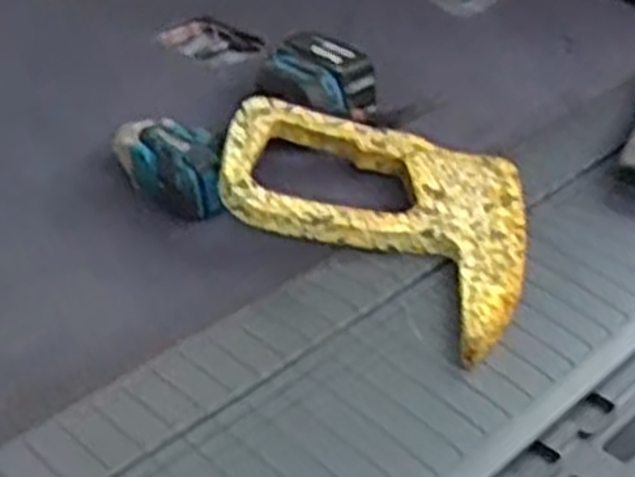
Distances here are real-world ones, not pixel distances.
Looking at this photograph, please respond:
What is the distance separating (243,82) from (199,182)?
0.164 m

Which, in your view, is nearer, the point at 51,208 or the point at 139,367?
the point at 139,367

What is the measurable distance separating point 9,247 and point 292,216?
0.790 feet

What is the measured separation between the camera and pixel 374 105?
938mm

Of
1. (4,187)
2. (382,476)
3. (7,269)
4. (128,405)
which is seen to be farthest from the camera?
(4,187)

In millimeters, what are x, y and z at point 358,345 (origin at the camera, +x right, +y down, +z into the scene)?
(29, 76, 718)

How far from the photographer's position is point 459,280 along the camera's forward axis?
2.534ft

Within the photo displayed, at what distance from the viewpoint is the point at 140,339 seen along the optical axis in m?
0.765

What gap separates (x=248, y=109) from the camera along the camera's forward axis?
2.936 feet

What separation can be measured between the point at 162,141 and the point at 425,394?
0.340 metres

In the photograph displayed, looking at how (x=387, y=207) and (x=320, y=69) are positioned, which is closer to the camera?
(x=387, y=207)

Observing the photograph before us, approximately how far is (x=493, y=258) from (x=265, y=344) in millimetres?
198

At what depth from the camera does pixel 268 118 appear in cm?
89.0

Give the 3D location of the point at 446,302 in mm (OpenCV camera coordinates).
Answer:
(95, 48, 748)

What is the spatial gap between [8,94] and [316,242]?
0.409 metres

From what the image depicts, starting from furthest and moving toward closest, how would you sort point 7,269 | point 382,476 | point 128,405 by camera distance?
point 7,269 > point 128,405 > point 382,476

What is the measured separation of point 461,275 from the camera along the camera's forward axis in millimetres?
776

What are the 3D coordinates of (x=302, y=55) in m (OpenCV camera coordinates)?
(-0.014, -0.174, 0.971)

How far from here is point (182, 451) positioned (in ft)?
2.195

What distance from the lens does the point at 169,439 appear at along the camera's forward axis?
0.677 metres

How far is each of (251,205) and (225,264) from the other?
0.051 metres

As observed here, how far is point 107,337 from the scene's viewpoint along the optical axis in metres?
0.770

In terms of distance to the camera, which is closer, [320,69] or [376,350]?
[376,350]
